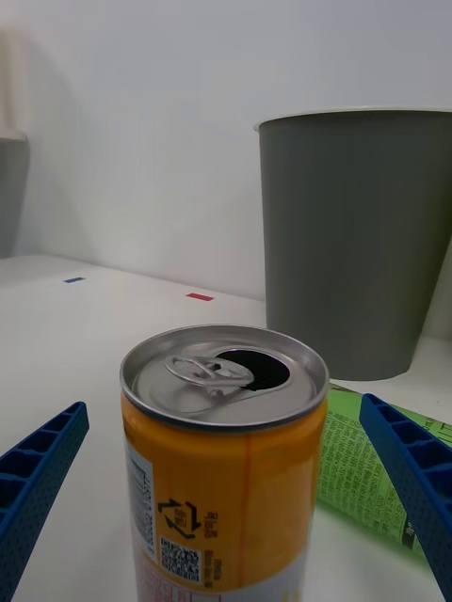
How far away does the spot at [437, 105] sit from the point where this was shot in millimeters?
Approximately 378 mm
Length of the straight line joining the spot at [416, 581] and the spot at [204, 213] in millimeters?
Approximately 501 mm
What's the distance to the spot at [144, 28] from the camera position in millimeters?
Approximately 548 mm
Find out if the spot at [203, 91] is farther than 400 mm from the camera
Yes
